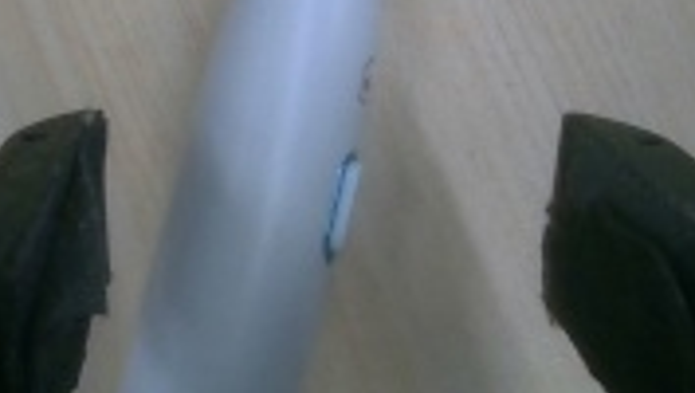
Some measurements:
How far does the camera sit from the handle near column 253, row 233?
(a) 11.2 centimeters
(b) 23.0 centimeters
(a) 11.2 centimeters
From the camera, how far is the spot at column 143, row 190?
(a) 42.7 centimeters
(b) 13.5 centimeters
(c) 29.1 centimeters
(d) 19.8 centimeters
(b) 13.5 centimeters
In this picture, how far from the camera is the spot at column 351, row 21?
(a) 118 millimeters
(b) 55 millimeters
(a) 118 millimeters
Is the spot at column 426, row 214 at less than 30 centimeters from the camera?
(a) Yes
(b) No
(a) Yes
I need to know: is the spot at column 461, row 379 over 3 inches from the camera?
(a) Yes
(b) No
(a) Yes
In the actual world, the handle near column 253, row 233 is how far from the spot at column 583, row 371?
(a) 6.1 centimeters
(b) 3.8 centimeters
(a) 6.1 centimeters
